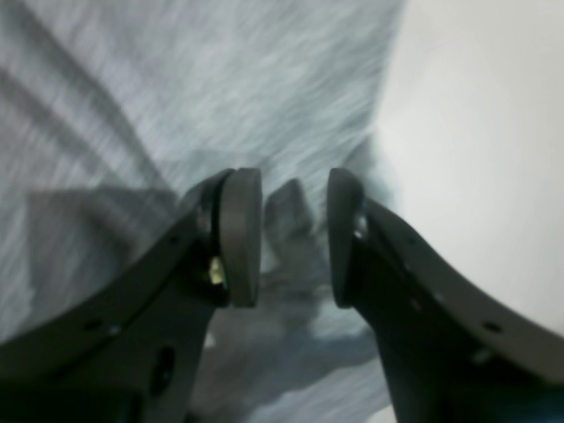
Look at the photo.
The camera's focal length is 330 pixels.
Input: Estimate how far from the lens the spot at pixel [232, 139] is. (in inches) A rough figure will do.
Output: 5 inches
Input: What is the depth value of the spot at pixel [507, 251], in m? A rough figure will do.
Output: 0.19 meters
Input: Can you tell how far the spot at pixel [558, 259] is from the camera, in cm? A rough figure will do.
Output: 21 centimeters
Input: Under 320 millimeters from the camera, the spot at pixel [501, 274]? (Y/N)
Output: Y
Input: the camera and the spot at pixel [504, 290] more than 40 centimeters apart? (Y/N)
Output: N
